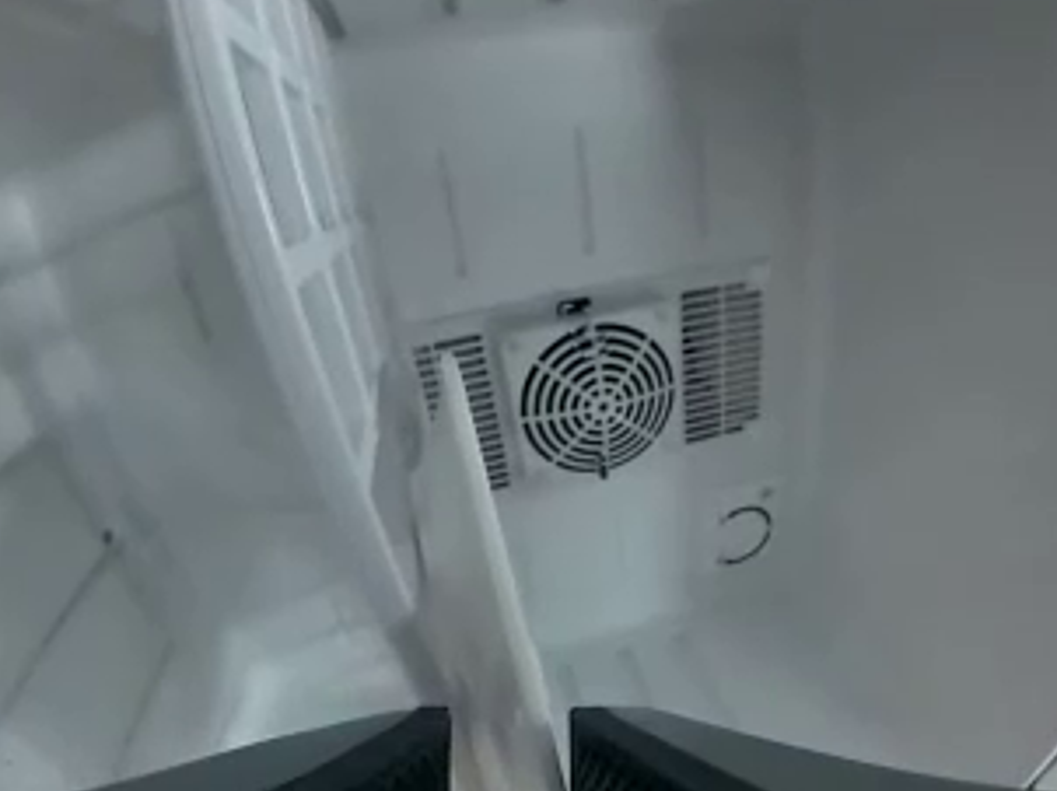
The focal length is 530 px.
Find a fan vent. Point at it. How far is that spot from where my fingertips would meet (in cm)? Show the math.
Where the fingertips would meet: at (540, 694), depth ≈ 11.0 cm
Fan vent: at (596, 393), depth ≈ 26.1 cm
Ahead = object depth - fingertip depth = 26.1 - 11.0 = 15.1 cm
Right of the fingertips ≈ 3.8 cm
Down from the fingertips ≈ -8.2 cm
Distance = √(ahead² + right² + down²) = √(15.1² + 3.8² + (-8.2)²) = 17.6 cm
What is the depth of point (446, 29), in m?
0.173
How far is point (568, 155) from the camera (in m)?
0.212
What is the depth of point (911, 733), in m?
0.226
